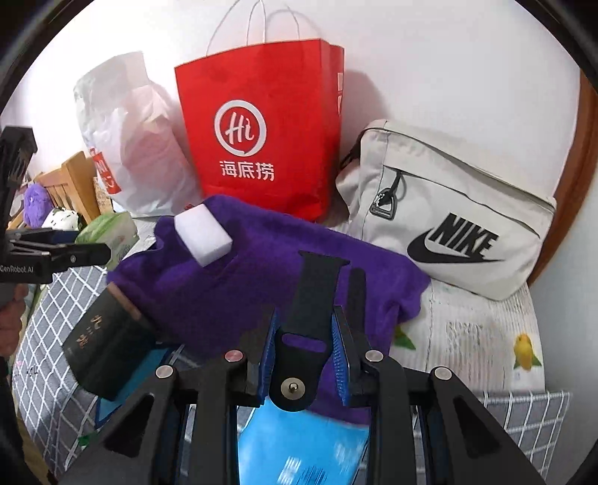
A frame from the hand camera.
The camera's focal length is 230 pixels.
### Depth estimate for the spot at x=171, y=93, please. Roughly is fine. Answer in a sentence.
The distance from the camera to the spot at x=171, y=93 is 356mm.

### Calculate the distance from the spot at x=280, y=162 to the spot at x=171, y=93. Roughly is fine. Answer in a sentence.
distance from the spot at x=280, y=162 to the spot at x=171, y=93 is roughly 356mm

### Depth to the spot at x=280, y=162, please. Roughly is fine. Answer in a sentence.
In this image, the depth of the spot at x=280, y=162 is roughly 293mm.

